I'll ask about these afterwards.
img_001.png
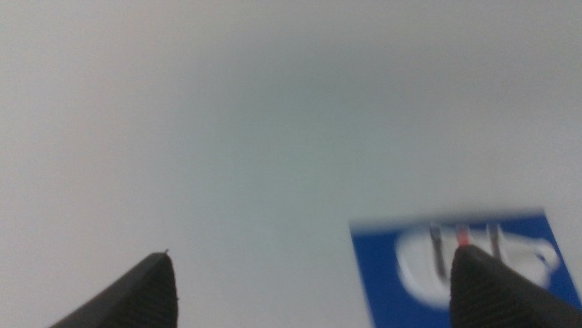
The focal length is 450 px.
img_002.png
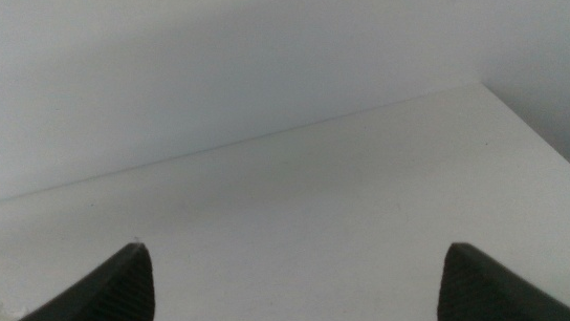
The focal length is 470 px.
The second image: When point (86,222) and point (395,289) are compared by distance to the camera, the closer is point (395,289).
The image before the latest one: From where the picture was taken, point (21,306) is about 0.36 m away.
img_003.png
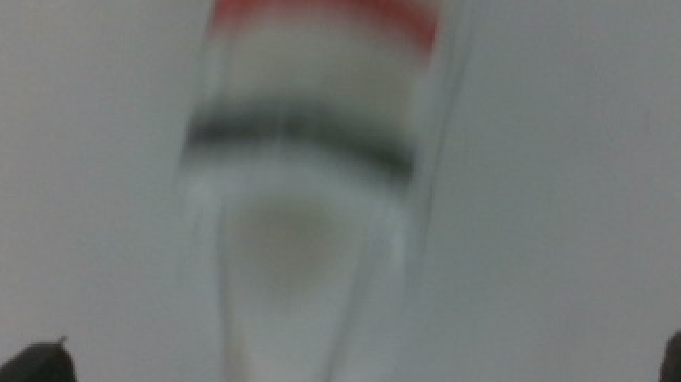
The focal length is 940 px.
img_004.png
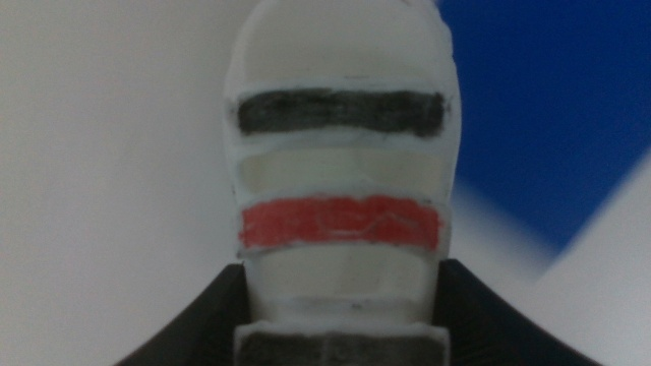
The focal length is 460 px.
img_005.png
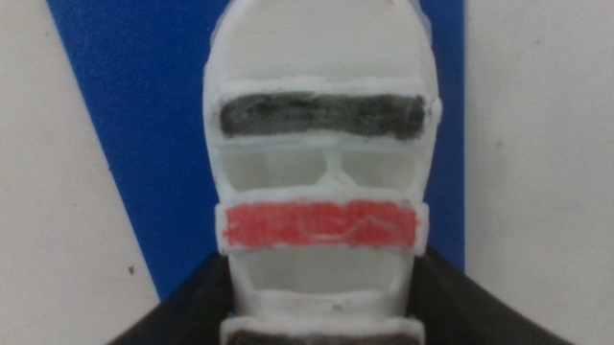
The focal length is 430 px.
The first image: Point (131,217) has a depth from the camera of 0.40 m.
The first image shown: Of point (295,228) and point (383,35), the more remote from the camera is point (383,35).
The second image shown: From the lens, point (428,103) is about 0.62 m away.
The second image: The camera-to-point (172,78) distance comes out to 0.62 m.
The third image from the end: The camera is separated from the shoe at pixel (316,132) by 0.18 m.
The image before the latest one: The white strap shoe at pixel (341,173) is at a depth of 0.09 m.
